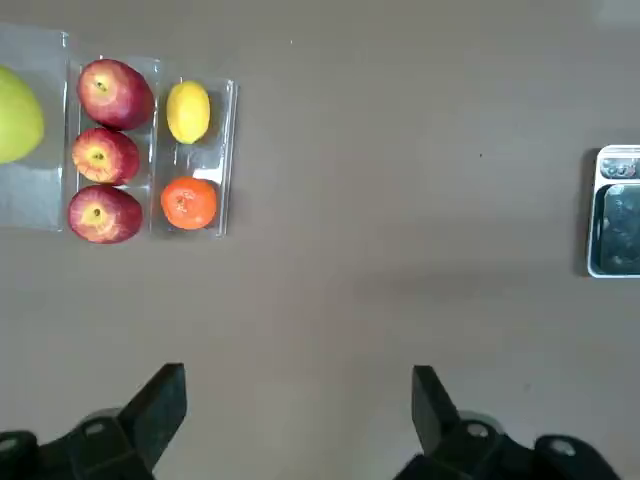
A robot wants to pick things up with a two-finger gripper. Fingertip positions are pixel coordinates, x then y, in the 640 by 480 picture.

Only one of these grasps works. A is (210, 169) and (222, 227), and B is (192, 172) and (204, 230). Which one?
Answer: B

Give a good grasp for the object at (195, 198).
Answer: [[187, 171], [194, 233]]

